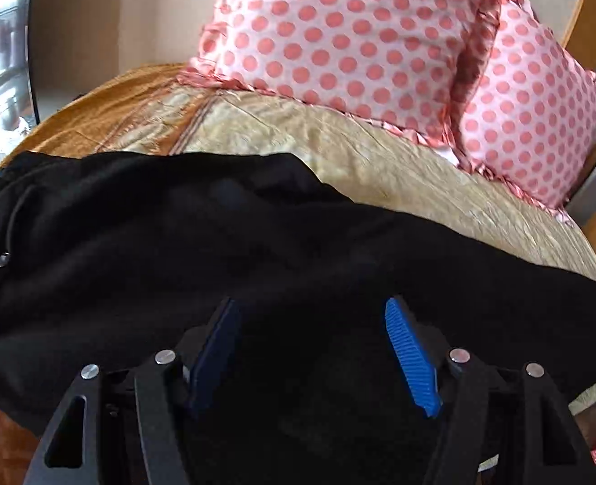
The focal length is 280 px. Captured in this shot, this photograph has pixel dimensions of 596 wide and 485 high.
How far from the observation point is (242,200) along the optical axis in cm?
19.9

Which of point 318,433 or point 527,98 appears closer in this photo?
point 318,433

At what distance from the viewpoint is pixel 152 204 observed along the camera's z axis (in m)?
0.19

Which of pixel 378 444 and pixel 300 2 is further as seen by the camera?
pixel 300 2

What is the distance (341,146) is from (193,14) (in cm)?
45.1

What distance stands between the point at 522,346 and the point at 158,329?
0.30m

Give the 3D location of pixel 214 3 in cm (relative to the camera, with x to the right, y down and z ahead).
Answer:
(-17.9, -47.7, 38.8)

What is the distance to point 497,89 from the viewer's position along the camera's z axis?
1.212 ft

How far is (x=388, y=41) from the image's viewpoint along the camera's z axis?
0.34 m

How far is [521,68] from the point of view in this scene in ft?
1.03

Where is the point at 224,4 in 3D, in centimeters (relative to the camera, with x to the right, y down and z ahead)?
(-14.4, -43.4, 36.1)

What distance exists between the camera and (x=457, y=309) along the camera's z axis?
0.662ft

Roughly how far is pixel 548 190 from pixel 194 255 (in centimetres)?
68.8

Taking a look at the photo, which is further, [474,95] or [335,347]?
[474,95]

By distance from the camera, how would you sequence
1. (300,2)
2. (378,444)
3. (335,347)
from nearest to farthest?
(378,444) < (335,347) < (300,2)

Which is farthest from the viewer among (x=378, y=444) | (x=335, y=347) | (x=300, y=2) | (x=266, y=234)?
(x=300, y=2)

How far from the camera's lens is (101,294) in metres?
0.14

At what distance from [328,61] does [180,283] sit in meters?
0.39

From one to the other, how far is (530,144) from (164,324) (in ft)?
2.06

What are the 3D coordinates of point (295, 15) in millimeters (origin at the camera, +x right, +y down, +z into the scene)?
(-10, -350, 326)

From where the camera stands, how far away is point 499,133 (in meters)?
0.40

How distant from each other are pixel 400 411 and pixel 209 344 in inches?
5.30

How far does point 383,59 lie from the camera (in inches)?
14.10
